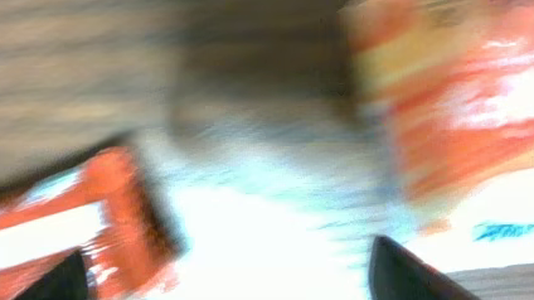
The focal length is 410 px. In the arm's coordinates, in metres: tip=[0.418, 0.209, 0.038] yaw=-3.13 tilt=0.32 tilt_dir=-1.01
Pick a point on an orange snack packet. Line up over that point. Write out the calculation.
Orange snack packet: at (486, 47)
Spot straight below the gripper: (245, 210)
Error right in the picture ~ 0.057 m
Error up in the picture ~ 0.053 m
Picture right, in the arm's axes = (cos(yaw), sin(yaw)) = (cos(-3.13), sin(-3.13)) = (-1.000, -0.012)
Picture up, in the arm's axes = (-sin(yaw), cos(yaw)) = (0.012, -1.000)
Move = error right * picture right + error up * picture up = 0.057 * (-1.000, -0.012) + 0.053 * (0.012, -1.000) = (-0.056, -0.054) m
Target = tip + move = (0.418, 0.209) + (-0.056, -0.054) = (0.362, 0.155) m
Distance to move = sqrt((-0.056)**2 + (-0.054)**2) = 0.078 m
Lined up already (within 0.02 m)? 0.078 >= 0.02, so no
